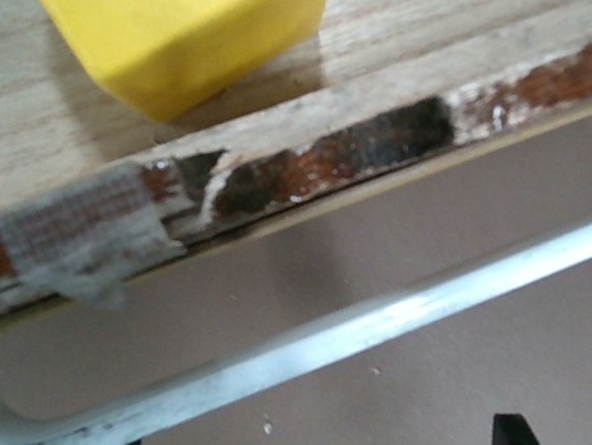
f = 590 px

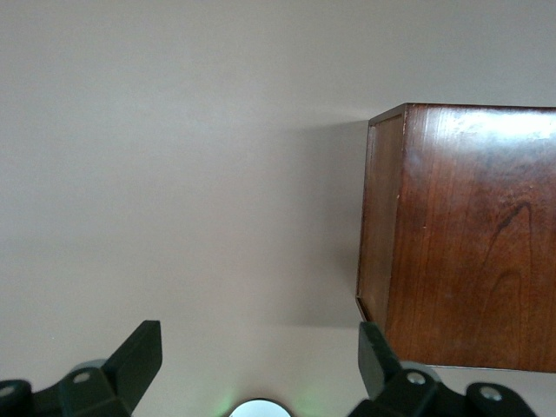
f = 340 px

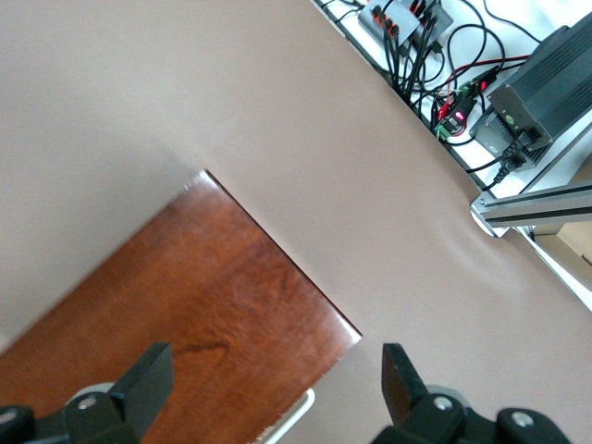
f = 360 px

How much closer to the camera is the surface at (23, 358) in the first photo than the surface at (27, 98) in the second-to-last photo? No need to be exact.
37 cm
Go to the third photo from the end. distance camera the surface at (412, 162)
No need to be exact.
approximately 9 cm
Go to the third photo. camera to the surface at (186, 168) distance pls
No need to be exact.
approximately 61 cm
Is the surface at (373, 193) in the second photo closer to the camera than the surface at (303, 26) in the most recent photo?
yes
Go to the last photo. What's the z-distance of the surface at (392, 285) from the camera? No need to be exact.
approximately 63 cm
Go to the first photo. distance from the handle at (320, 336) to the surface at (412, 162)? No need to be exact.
approximately 5 cm
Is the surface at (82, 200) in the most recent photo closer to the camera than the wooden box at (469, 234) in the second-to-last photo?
no
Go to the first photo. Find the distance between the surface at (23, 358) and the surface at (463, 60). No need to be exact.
approximately 24 cm
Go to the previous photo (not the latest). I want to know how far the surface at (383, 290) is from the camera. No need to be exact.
approximately 46 cm
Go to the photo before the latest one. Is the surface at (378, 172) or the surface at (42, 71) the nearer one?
the surface at (378, 172)
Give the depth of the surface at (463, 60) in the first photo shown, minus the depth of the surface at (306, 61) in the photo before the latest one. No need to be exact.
-51 cm
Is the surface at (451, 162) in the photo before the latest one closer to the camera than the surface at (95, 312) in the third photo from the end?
no
